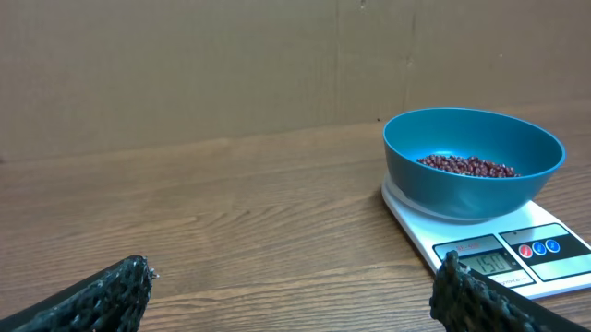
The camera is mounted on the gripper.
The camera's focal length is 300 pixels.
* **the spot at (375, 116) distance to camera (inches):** 25.1
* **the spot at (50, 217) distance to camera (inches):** 16.4
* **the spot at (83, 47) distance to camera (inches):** 19.8
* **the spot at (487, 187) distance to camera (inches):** 9.9
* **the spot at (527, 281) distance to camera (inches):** 10.2
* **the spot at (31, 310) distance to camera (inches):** 2.4
